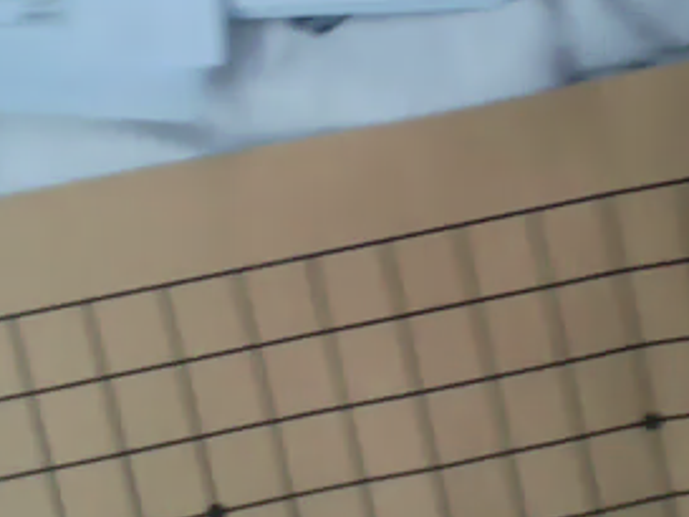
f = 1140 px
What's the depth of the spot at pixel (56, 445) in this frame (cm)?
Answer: 35.2 cm
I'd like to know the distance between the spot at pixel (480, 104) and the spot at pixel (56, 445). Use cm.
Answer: 16.2 cm
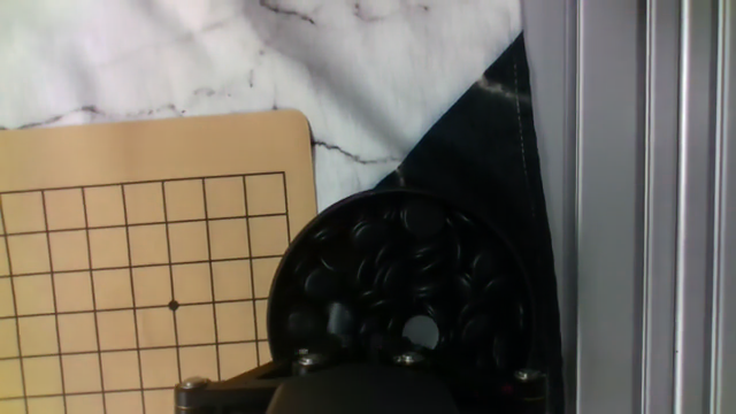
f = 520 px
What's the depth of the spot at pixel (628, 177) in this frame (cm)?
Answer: 29.3 cm
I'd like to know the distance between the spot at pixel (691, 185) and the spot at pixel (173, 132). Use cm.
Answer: 29.2 cm
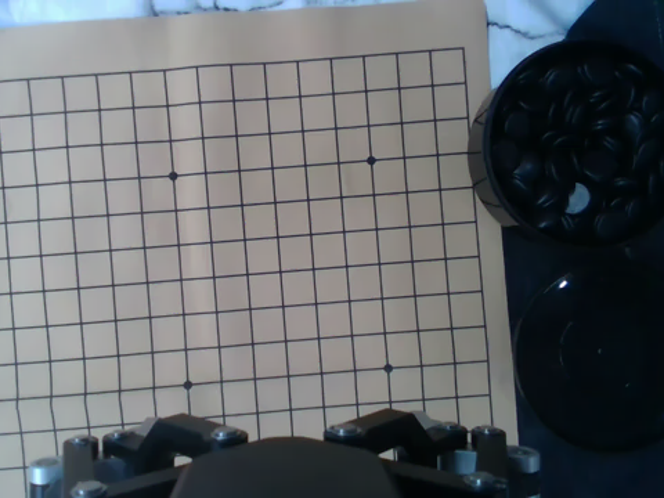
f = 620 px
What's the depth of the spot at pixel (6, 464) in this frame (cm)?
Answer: 40.9 cm
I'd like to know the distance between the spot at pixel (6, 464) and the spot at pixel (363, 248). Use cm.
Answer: 27.9 cm
